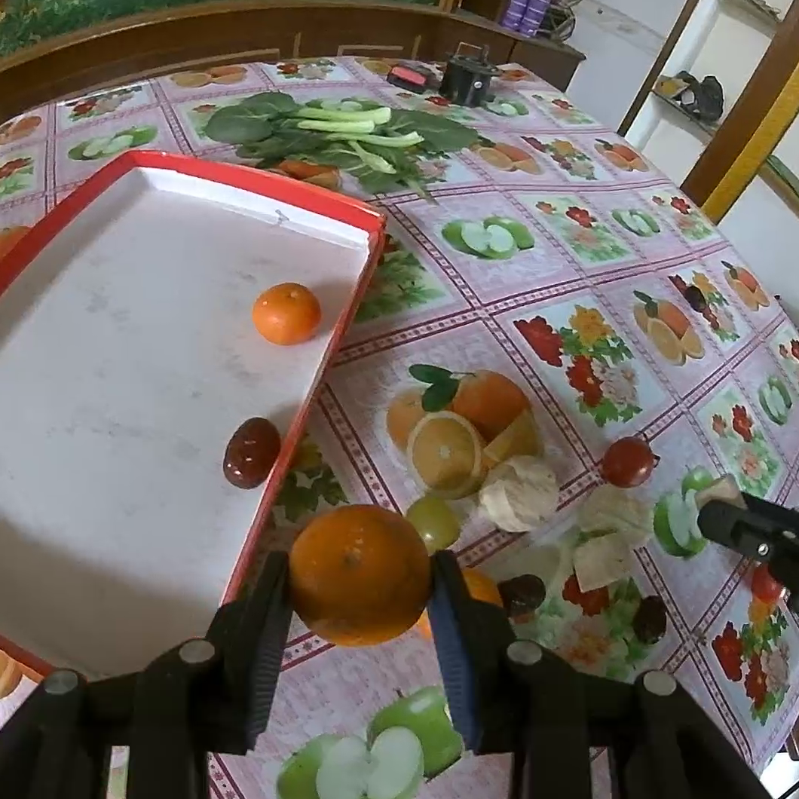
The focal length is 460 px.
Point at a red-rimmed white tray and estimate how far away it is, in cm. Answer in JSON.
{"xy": [40, 481], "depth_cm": 17.3}
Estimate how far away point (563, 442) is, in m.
0.247
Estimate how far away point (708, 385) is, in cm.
30.4
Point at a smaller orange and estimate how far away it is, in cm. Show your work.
Pixel: (287, 313)
Opposite edges: (254, 325), (319, 303)
Span in pixels = √((319 - 254)² + (325 - 303)²) = 69 px
Physical span ≈ 3.4 cm
Depth = focal length × physical span / span in pixels = 460 × 3.4 / 69 = 22.7 cm
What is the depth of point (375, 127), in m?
0.336
